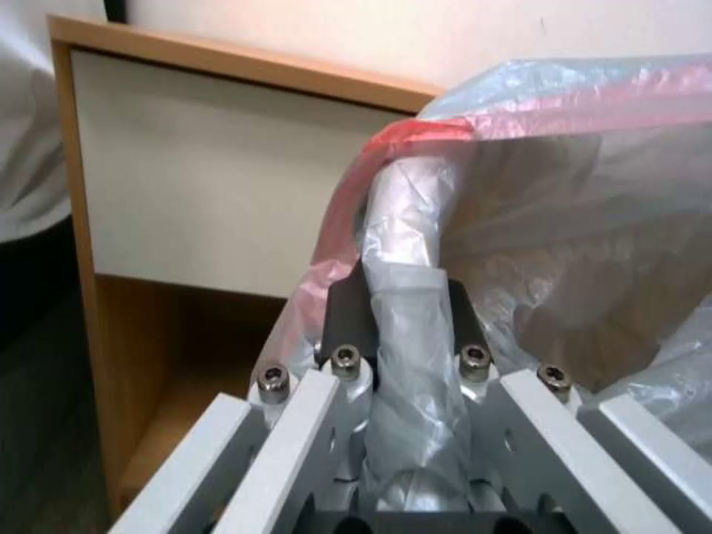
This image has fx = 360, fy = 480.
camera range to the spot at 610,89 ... 9 cm
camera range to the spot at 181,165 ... 30 cm
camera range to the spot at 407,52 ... 58 cm
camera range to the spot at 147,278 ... 33 cm
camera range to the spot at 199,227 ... 31 cm
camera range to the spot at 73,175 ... 29 cm
